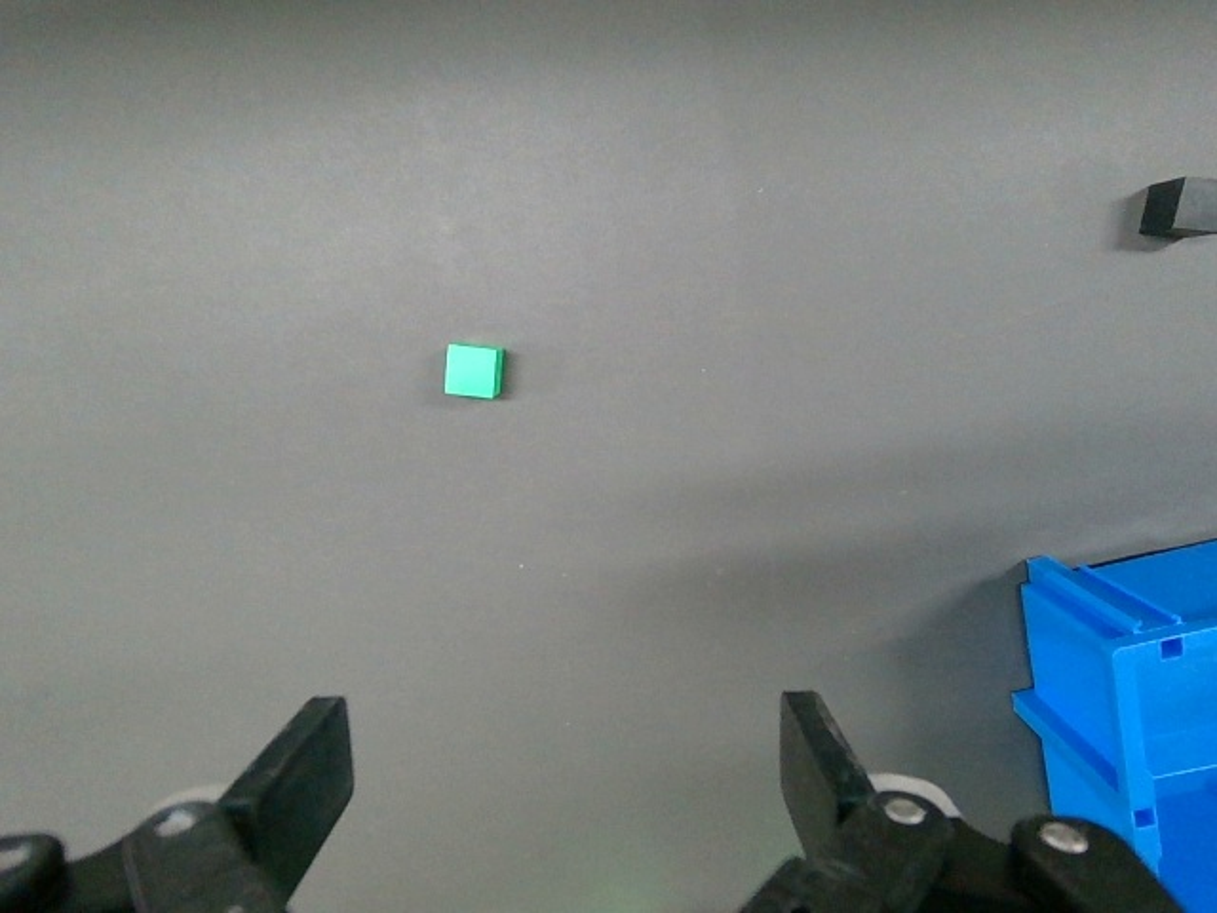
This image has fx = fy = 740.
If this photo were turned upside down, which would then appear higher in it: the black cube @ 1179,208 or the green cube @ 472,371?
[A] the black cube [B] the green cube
B
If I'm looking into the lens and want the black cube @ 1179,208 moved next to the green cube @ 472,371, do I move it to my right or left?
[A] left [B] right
B
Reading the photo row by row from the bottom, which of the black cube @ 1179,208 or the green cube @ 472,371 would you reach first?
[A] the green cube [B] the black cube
A
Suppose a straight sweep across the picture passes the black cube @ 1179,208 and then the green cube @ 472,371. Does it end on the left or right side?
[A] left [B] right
A
